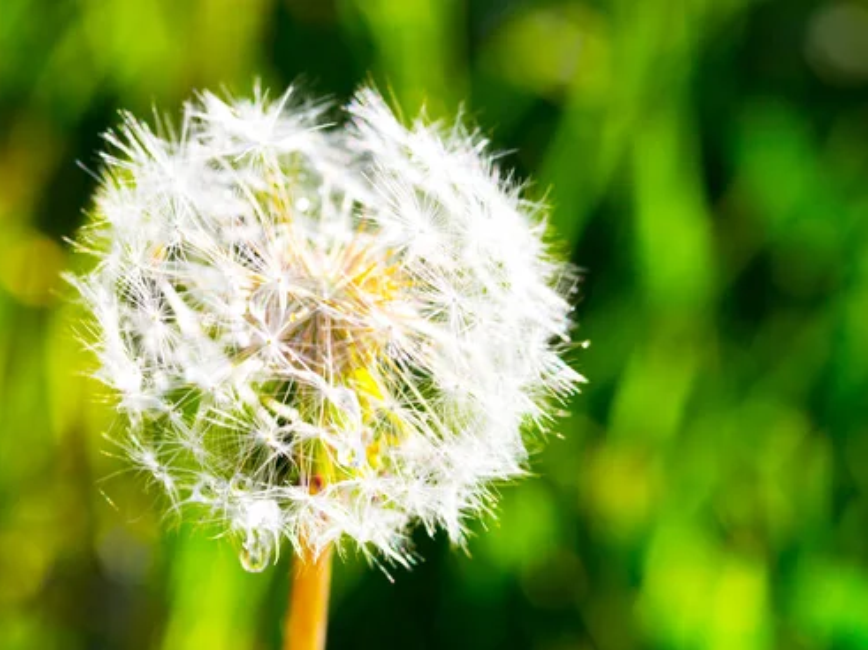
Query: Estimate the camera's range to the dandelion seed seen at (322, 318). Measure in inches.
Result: about 5.5 in
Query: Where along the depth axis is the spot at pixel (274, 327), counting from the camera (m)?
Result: about 0.140 m
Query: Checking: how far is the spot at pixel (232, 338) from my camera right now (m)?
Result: about 0.141 m
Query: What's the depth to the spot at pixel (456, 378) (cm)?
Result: about 14.5 cm
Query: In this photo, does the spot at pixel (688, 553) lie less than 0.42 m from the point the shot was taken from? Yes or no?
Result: yes
